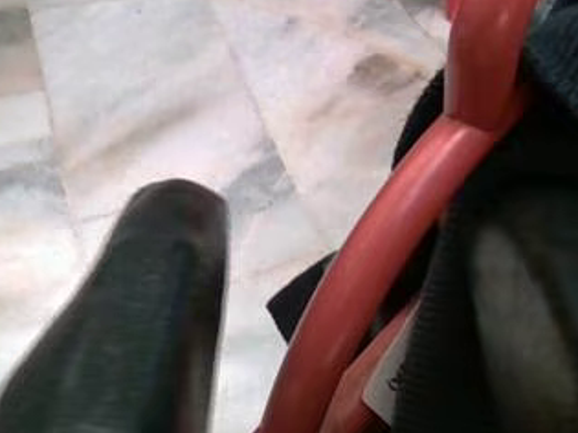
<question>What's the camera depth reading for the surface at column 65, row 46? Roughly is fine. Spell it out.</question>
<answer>one thousand two hundred seventy-five millimetres</answer>
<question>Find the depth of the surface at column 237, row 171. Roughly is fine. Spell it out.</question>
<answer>one thousand eighty-nine millimetres</answer>
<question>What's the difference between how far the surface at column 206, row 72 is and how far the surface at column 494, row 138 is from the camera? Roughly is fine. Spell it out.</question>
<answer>one thousand one hundred twenty-four millimetres</answer>
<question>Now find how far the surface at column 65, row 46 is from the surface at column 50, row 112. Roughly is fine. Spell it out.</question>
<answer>one hundred fifty-four millimetres</answer>
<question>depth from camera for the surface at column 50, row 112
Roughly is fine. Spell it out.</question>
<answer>one thousand one hundred ninety millimetres</answer>
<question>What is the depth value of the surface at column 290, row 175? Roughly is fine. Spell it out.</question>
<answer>one thousand seventy-six millimetres</answer>
